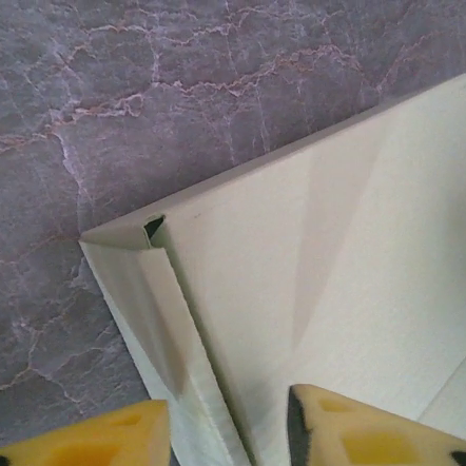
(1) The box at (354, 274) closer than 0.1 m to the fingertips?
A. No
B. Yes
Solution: B. Yes
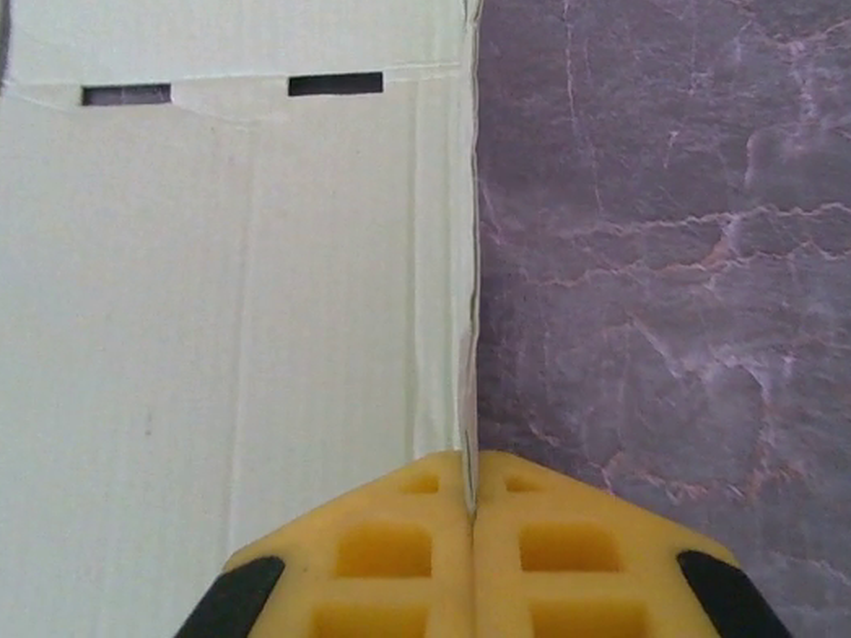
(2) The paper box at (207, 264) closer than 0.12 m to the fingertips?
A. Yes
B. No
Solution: A. Yes
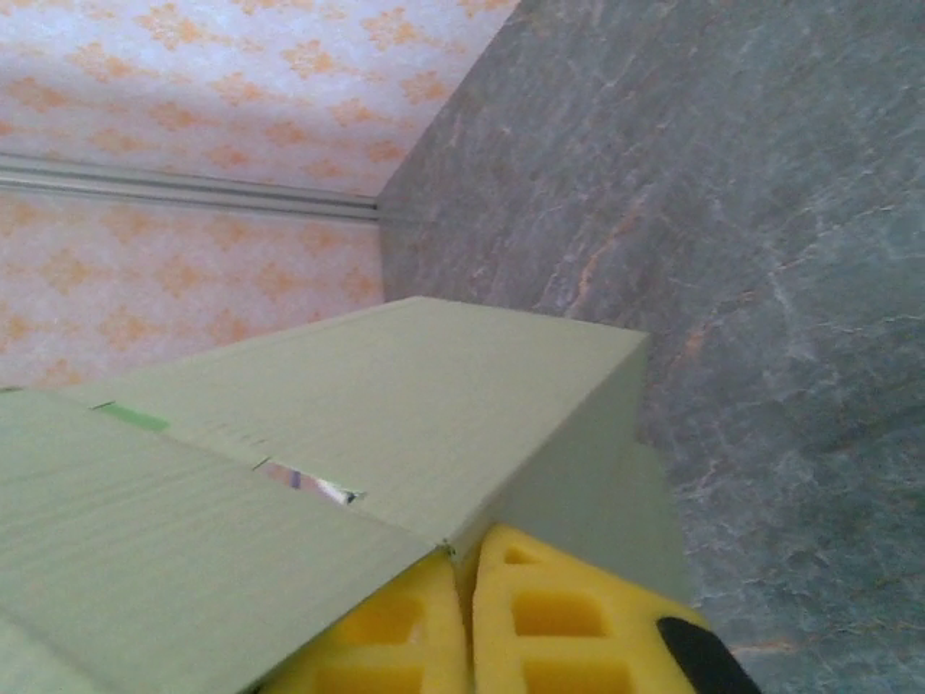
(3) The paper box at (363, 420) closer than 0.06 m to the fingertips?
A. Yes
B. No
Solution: A. Yes
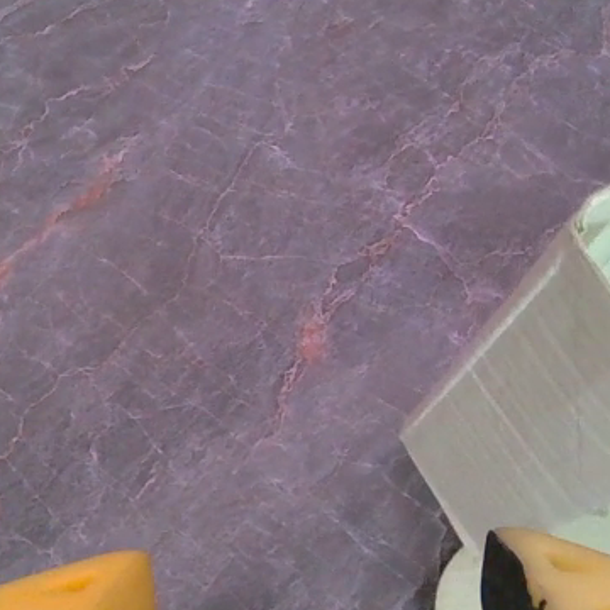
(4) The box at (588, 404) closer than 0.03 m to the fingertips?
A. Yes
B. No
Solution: B. No
